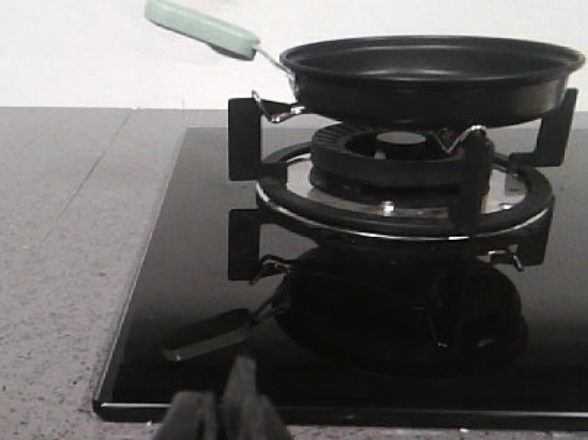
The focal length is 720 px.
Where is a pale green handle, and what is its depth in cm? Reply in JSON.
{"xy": [233, 40], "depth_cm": 38.3}
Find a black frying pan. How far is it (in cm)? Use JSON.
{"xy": [382, 81], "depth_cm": 34.7}
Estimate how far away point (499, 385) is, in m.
0.264
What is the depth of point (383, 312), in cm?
31.3
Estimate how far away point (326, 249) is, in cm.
37.6
